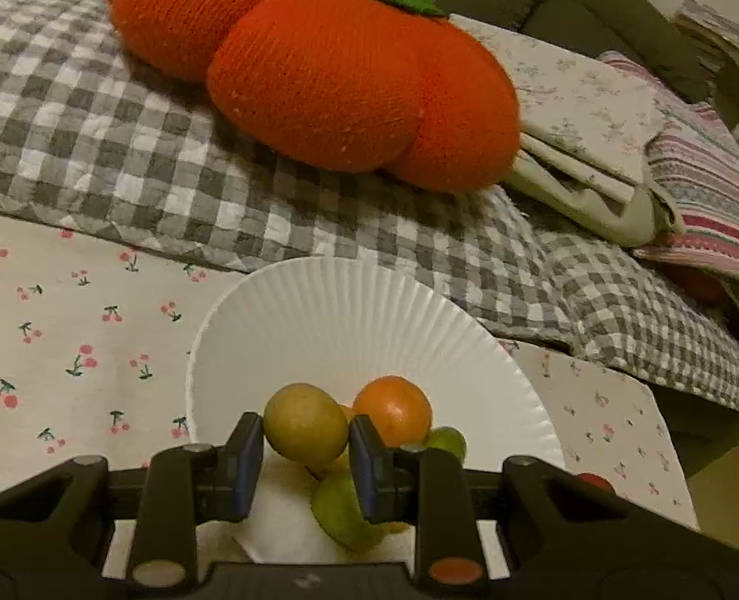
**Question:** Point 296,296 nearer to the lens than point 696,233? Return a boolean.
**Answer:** true

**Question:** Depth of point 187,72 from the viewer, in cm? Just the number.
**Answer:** 27.3

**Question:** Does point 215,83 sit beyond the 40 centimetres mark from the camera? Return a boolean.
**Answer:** false

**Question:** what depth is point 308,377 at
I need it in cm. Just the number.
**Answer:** 25.7

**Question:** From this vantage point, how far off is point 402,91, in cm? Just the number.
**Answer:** 28.6

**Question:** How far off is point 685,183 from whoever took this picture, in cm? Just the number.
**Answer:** 56.6

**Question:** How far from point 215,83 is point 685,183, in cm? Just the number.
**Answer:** 59.9

